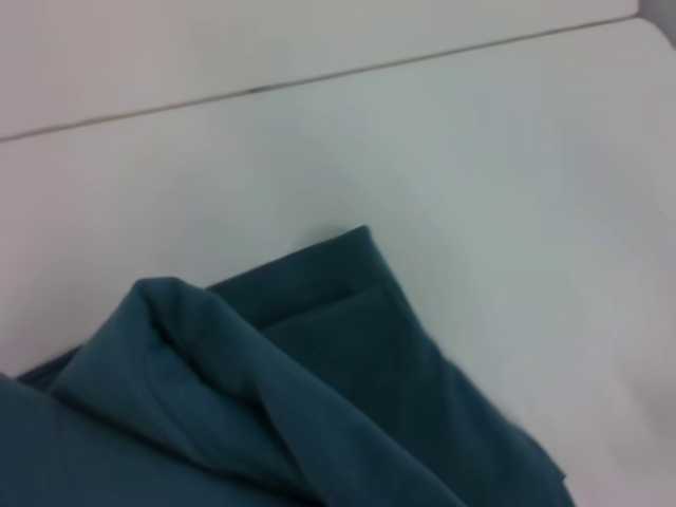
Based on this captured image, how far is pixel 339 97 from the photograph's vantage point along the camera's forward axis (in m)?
0.449

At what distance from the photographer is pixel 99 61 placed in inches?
15.23

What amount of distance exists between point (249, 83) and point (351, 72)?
8.3 centimetres

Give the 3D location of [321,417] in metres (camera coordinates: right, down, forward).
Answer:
(-0.004, 0.074, 0.299)

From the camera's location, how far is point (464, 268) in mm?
431

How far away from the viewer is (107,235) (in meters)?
0.346

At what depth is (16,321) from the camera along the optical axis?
0.311 m

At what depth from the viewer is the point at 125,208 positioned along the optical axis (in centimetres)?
35.5

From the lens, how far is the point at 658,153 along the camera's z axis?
566 millimetres

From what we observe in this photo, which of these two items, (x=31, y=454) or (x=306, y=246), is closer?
(x=31, y=454)

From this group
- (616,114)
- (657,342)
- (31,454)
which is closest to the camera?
(31,454)

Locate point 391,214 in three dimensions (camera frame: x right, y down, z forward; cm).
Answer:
(4.0, -2.9, 42.5)

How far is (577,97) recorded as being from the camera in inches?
21.80

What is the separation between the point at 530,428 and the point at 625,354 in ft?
0.351

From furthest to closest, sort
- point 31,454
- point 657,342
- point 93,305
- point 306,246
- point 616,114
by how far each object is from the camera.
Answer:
1. point 616,114
2. point 657,342
3. point 306,246
4. point 93,305
5. point 31,454

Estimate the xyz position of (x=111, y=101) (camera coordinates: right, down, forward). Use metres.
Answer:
(-0.128, -0.091, 0.379)

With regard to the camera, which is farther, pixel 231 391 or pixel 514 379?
pixel 514 379

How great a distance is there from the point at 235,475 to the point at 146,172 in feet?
0.578

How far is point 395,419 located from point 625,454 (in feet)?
0.611

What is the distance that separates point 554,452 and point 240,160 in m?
0.263

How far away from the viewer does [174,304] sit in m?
0.315

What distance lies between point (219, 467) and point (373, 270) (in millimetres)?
145

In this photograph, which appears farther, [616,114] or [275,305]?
[616,114]
